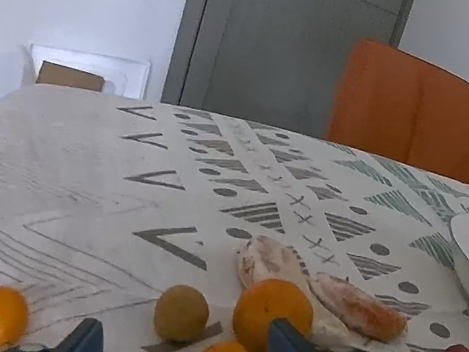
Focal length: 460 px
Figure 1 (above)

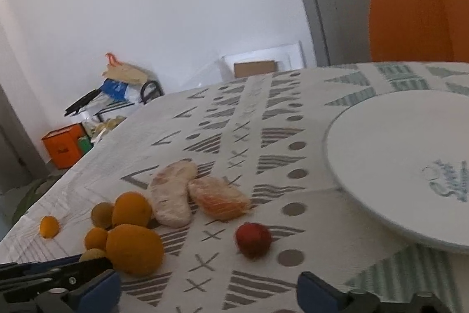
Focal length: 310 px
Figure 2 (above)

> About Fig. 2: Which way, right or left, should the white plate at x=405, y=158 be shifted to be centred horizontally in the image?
left
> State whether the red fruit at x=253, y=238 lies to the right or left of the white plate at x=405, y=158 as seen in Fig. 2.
left
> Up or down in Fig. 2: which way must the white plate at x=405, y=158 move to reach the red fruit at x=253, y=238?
down
